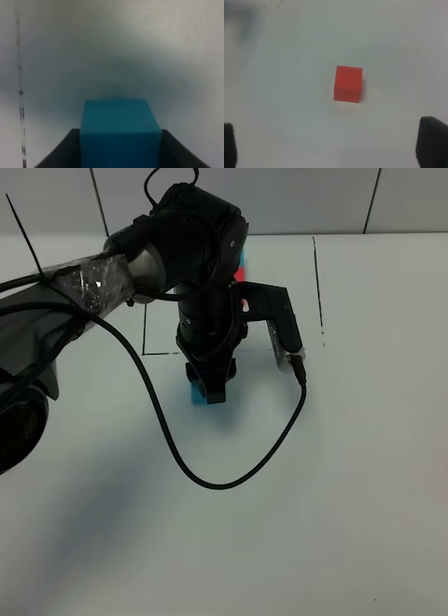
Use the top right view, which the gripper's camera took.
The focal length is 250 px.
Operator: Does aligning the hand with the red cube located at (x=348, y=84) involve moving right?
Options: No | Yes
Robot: Yes
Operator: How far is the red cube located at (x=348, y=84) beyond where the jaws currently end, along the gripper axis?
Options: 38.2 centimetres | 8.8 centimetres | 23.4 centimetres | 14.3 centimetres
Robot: 23.4 centimetres
